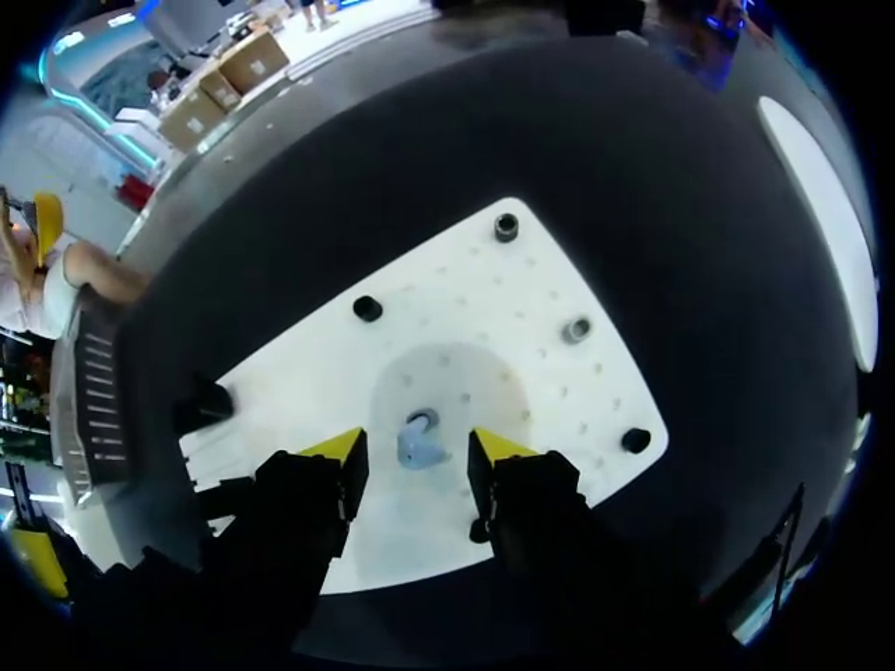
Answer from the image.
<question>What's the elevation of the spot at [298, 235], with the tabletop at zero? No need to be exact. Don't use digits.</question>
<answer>Zero centimetres.</answer>
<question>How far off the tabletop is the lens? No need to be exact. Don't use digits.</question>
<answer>Fourteen centimetres.</answer>
